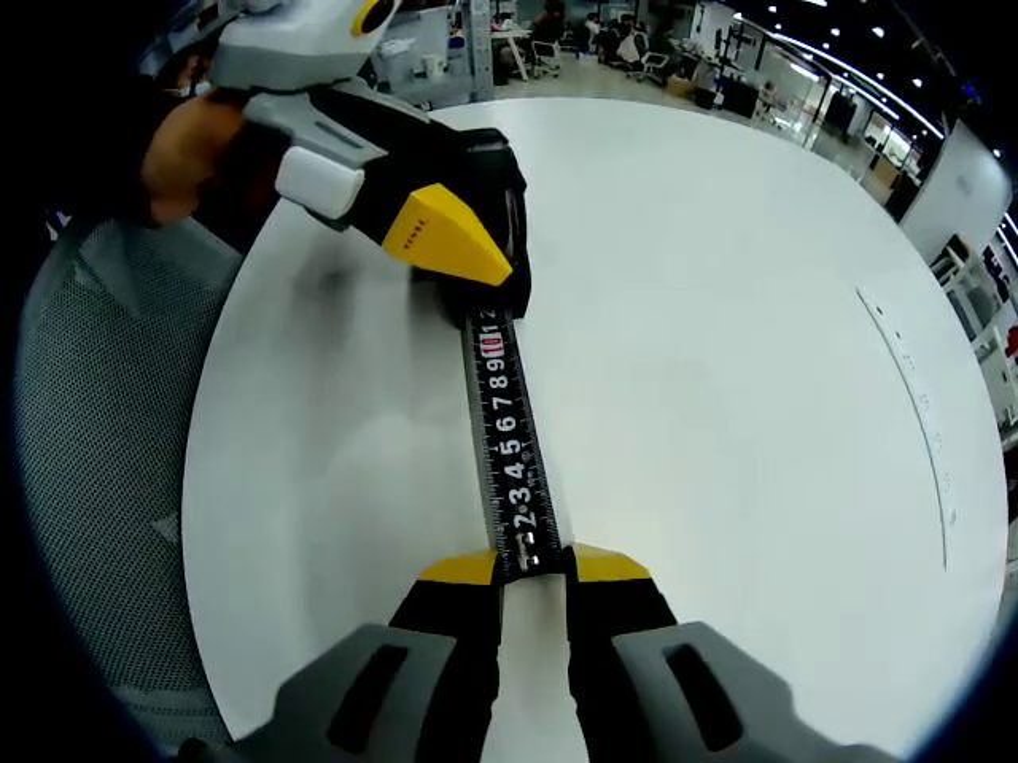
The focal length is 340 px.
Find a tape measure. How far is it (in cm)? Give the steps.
Location: (514, 480)
Edges: (478, 449), (536, 437)
Size in pixels = √((536 − 478)² + (449 − 437)²) = 59 px
Actual size ≈ 2.3 cm
Distance from the camera = focal length × actual size / size in pixels = 340 × 2.3 / 59 = 13.3 cm
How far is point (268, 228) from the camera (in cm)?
24.8
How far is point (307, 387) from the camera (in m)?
0.162
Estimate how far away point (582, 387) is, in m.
0.158
